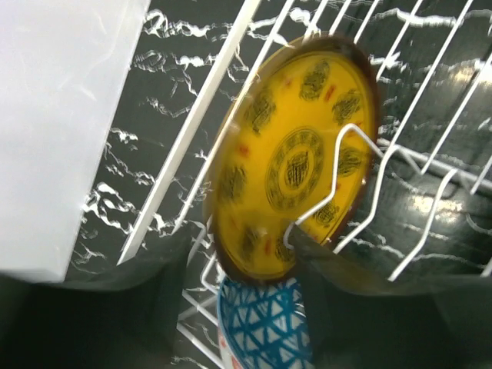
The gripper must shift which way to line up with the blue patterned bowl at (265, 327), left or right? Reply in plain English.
Hmm, right.
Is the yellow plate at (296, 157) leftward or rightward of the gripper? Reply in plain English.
I'd say right.
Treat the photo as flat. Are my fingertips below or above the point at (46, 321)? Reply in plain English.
In the photo, the fingertips are above the point at (46, 321).
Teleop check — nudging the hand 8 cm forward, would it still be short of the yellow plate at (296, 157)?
nope
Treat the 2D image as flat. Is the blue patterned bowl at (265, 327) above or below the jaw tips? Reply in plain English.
The blue patterned bowl at (265, 327) appears below the jaw tips in the 2D image.
